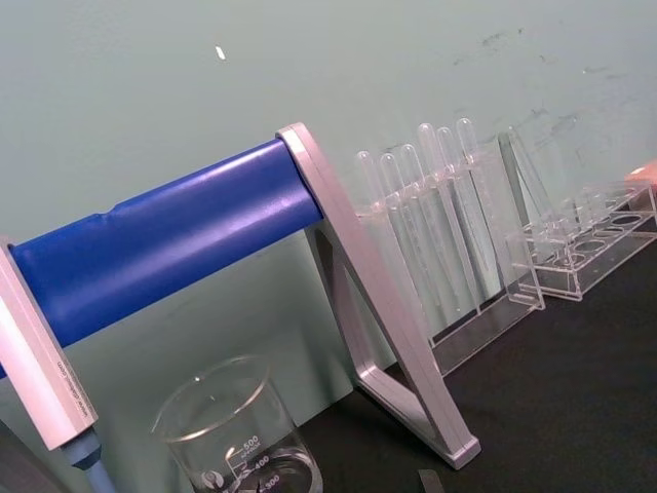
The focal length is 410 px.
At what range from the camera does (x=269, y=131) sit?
1.480 feet

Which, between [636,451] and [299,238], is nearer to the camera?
[636,451]

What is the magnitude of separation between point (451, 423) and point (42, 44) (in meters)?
0.496

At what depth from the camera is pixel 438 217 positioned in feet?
1.700

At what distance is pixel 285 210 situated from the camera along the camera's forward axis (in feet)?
0.972

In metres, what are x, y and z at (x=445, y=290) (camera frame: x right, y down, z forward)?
(0.148, 0.064, 0.523)

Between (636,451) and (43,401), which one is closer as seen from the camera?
(43,401)

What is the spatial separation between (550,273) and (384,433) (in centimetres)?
30.8

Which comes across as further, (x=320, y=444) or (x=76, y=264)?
(x=320, y=444)

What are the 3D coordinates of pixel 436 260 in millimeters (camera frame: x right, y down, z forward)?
(137, 26, 519)

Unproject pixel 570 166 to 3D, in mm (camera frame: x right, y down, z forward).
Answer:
(377, -115, 630)

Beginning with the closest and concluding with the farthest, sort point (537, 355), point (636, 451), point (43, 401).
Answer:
point (43, 401) → point (636, 451) → point (537, 355)

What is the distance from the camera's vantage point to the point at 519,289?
526 mm

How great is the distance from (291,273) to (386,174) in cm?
16.9

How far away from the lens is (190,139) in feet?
1.384

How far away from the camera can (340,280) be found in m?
0.412

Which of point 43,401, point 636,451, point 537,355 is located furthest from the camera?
point 537,355

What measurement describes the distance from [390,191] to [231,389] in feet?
0.933

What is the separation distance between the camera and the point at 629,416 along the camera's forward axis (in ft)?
1.068

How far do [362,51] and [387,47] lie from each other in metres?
0.035

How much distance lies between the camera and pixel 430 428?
360 millimetres

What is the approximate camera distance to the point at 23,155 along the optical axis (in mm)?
370

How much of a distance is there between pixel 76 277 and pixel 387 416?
321 mm
